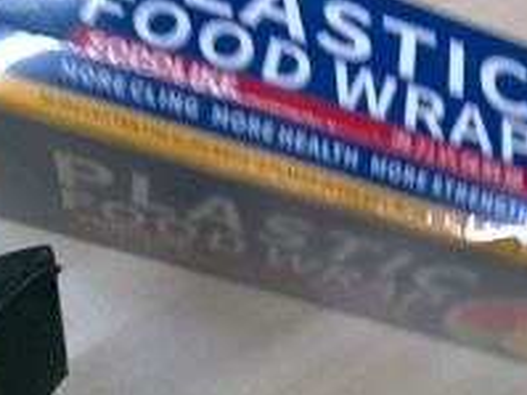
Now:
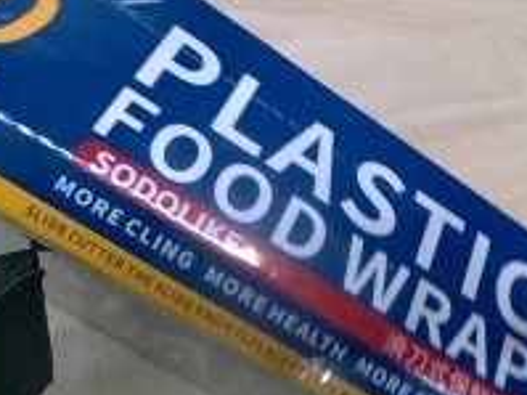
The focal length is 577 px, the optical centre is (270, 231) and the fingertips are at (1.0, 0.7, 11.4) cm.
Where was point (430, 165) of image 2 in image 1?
out of view
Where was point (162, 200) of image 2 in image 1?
[157, 61]
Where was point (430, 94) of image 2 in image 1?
out of view
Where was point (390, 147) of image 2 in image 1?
out of view
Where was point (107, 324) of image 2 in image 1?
[143, 236]
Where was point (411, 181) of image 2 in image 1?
[376, 8]
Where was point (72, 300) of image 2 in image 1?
[107, 217]
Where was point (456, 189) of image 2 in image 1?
[421, 8]
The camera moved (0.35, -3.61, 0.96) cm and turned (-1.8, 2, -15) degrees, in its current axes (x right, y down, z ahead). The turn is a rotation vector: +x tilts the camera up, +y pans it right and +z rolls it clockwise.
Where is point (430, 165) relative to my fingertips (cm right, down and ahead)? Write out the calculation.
Match in image 1: out of view, so can't triangulate
Depth by eye ≈ 12.2 cm
Right of the camera = (x - centre x) × depth / focal length = (430 - 270) × 12.2 / 577 = 3.4 cm
Down from the camera = (y - centre y) × depth / focal length = (165 - 231) × 12.2 / 577 = -1.4 cm
From the fingertips = (right, down, depth) - fingertips = (3.4, -1.4, 12.2) - (1.0, 0.7, 11.4) = (2.4, -2.1, 0.8) cm
Would the fingertips close on that exact spot? maybe
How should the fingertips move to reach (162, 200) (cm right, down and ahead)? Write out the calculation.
Match in image 1: (157, 61)
Lens distortion: small
Without the rotation = (157, 61) rotated by (1.8, -2, 15) degrees = (186, 14)
Disparity in y = 14 - 200 = -186 px
Pixels from centre = 14 - 231 = -217 px
Depth = (focal length × move down - pixels from centre × move ahead) / disparity = (577 × (-3.61) - (-217) × 0.96) / (-186) = (-2082.97 - (-208.32)) / (-186) = -1874.65 / (-186) = 10.1 cm
Right of the camera = (x - centre x) × depth / focal length = (162 - 270) × 10.1 / 577 = -1.9 cm
Down from the camera = (y - centre y) × depth / focal length = (200 - 231) × 10.1 / 577 = -0.5 cm
From the fingertips = (right, down, depth) - fingertips = (-1.9, -0.5, 10.1) - (1.0, 0.7, 11.4) = (-2.9, -1.2, -1.3) cm
Would the fingertips close on that exact spot? maybe
